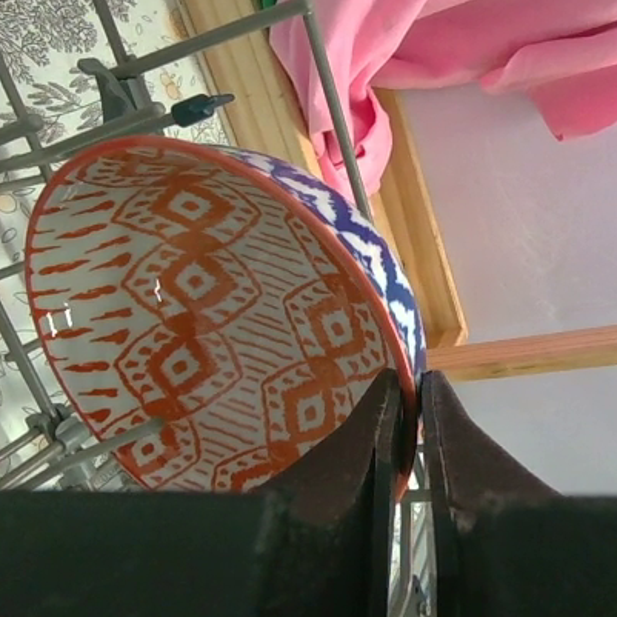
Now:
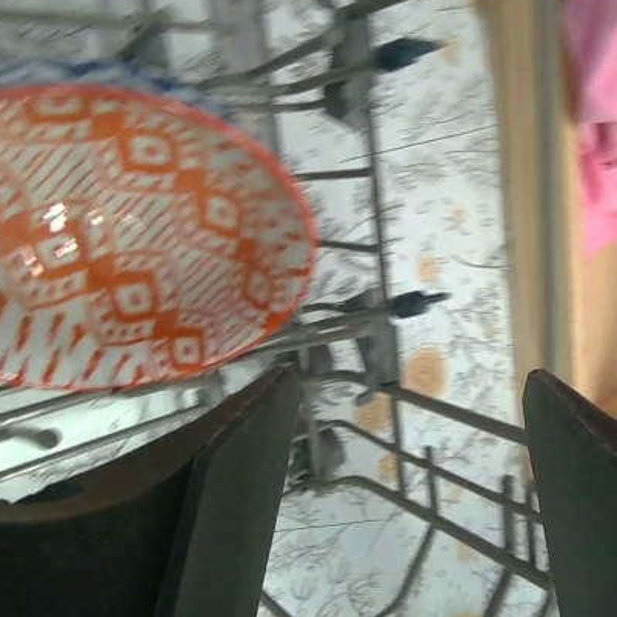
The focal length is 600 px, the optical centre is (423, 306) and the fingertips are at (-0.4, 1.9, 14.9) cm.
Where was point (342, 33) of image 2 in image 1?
[120, 93]
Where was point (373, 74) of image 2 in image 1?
[161, 126]
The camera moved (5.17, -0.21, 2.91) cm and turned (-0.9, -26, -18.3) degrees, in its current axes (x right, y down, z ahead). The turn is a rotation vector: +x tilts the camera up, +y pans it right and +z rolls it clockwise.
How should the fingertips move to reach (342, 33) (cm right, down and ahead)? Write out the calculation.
Same point in image 1: (120, 93)
Lens distortion: small
Without the rotation = (120, 93) rotated by (0.9, 26, 18.3) degrees = (484, 65)
Shift in x = 484 - 342 = 142 px
Pixels from centre = 484 - 423 = 61 px
Depth = (focal length · move right - pixels from centre · move ahead) / shift = (600 · 5.17 - 61 · 2.91) / 142 = (3102 - 177.51) / 142 = 2924.49 / 142 = 20.6 cm
Right of the camera = (x - centre x) · depth / focal length = (342 - 423) · 20.6 / 600 = -2.8 cm
Down from the camera = (y - centre y) · depth / focal length = (33 - 306) · 20.6 / 600 = -9.4 cm
From the fingertips = (right, down, depth) - fingertips = (-2.8, -9.4, 20.6) - (-0.4, 1.9, 14.9) = (-2.4, -11.3, 5.7) cm
Is that point where the fingertips would close? no
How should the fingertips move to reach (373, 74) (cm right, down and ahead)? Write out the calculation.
Same point in image 1: (161, 126)
Lens distortion: small
Without the rotation = (161, 126) rotated by (0.9, 26, 18.3) degrees = (509, 101)
Shift in x = 509 - 373 = 136 px
Pixels from centre = 509 - 423 = 86 px
Depth = (focal length · move right - pixels from centre · move ahead) / shift = (600 · 5.17 - 86 · 2.91) / 136 = (3102 - 250.26) / 136 = 2851.74 / 136 = 21.0 cm
Right of the camera = (x - centre x) · depth / focal length = (373 - 423) · 21.0 / 600 = -1.8 cm
Down from the camera = (y - centre y) · depth / focal length = (74 - 306) · 21.0 / 600 = -8.1 cm
From the fingertips = (right, down, depth) - fingertips = (-1.8, -8.1, 21.0) - (-0.4, 1.9, 14.9) = (-1.4, -10.0, 6.1) cm
Is that point where the fingertips would close? no
